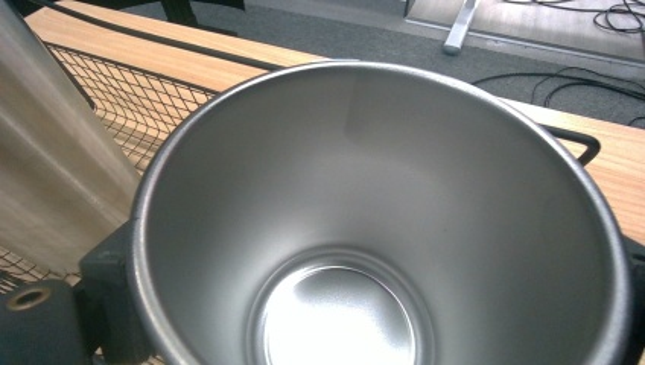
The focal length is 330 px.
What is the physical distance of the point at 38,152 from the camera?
160 mm

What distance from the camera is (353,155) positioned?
0.387 feet

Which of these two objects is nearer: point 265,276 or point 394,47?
point 265,276

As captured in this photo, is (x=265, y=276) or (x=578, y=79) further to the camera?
(x=578, y=79)

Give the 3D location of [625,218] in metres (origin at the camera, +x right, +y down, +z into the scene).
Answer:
(0.217, 0.026, 0.235)

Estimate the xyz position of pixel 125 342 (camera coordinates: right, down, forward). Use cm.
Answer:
(-4.0, 3.2, 6.6)

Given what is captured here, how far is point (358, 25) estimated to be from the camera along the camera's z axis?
1619 mm

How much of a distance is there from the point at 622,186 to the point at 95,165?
365mm

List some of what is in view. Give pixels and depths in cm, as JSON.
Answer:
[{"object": "steel cup", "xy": [365, 189], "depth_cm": 12.6}]

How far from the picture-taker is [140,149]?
292 mm

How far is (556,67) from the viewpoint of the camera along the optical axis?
1373 mm

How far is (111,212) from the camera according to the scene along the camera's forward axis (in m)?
0.211

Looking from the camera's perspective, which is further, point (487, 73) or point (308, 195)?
point (487, 73)

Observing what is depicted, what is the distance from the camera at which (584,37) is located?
1472 mm

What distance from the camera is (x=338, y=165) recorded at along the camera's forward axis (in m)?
0.120

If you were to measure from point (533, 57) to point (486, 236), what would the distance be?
1674 millimetres

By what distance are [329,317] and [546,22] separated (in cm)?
195.2

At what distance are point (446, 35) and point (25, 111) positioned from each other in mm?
1688
